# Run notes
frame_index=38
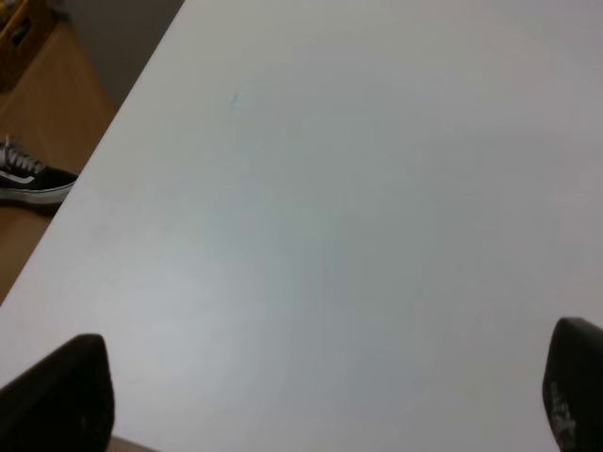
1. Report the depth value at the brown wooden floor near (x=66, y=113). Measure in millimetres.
1339 millimetres.
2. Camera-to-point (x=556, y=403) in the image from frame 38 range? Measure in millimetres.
108 millimetres.
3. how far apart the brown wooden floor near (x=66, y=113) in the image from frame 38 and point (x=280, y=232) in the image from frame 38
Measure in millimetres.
1118 millimetres.
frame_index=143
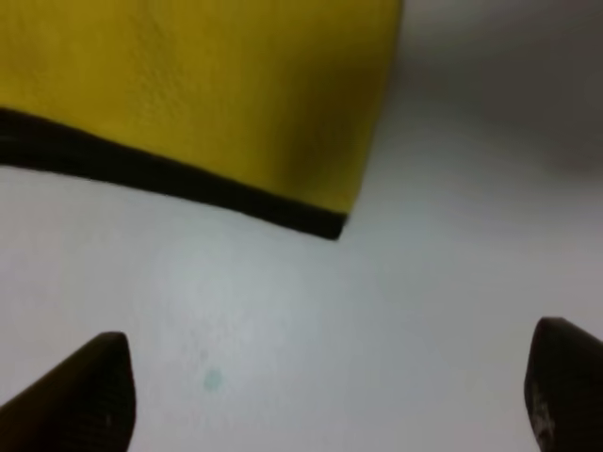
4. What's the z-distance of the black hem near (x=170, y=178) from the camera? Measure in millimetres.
191 millimetres.
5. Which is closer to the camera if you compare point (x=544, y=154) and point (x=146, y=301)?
Point (x=544, y=154).
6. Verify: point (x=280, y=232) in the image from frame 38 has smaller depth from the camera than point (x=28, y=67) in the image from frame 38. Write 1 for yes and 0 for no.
1
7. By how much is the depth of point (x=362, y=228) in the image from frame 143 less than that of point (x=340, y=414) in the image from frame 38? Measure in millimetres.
139 millimetres.
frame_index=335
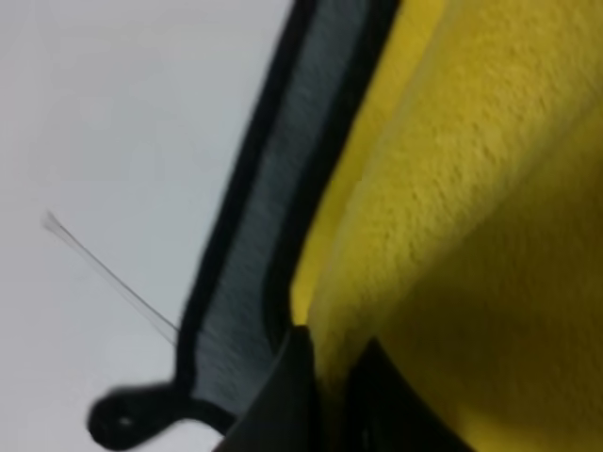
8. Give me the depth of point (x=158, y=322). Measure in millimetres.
209 millimetres.
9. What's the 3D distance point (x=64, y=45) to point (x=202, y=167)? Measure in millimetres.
75 millimetres.
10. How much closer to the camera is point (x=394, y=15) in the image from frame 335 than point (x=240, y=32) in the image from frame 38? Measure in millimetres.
306 millimetres.
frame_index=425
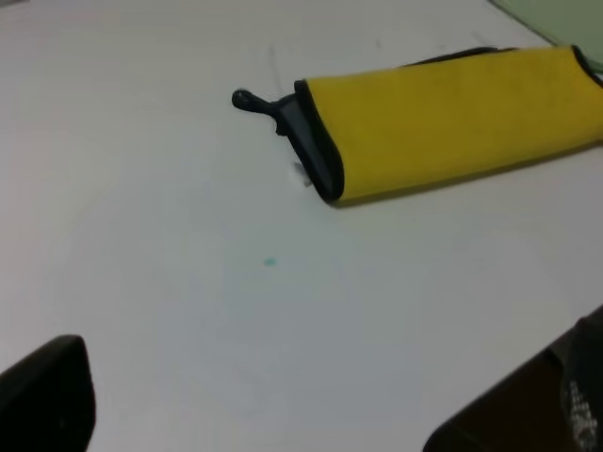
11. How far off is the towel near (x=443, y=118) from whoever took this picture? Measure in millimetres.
514 millimetres.
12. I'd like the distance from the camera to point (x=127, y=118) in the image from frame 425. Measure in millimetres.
508 millimetres.
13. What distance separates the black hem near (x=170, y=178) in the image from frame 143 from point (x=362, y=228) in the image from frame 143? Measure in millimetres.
67 millimetres.
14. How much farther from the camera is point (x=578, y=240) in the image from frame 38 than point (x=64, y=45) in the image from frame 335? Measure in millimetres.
176 millimetres.
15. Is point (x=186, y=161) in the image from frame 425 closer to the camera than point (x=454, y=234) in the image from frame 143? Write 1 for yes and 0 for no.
0
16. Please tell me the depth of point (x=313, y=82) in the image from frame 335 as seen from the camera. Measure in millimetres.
181 millimetres.
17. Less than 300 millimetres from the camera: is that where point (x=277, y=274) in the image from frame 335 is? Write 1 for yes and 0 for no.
1
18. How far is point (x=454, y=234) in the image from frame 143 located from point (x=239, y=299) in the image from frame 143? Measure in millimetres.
79 millimetres.
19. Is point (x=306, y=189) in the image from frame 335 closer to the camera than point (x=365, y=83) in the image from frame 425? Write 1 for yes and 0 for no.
1
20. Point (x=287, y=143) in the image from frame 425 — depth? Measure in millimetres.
509 millimetres.
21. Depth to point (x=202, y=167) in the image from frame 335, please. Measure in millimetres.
202 millimetres.
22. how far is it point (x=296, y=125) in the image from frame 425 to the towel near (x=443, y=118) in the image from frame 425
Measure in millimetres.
131 millimetres.
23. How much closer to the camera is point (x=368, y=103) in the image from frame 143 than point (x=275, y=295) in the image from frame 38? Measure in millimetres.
184 millimetres.
